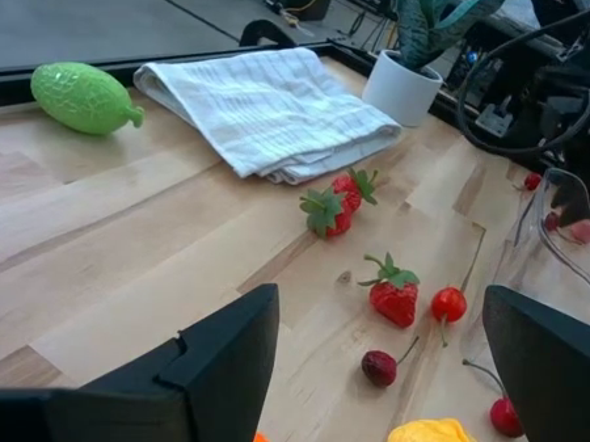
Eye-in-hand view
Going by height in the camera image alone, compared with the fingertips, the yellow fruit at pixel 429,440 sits lower.
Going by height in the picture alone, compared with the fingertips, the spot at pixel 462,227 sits higher.
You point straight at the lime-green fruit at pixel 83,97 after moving 191 mm to the left and 44 mm up.
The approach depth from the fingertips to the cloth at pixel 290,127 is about 316 mm.
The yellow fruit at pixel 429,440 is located 115 mm from the end effector's fingertips.
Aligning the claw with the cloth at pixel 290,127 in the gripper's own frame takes 62 mm to the left and 11 mm up.
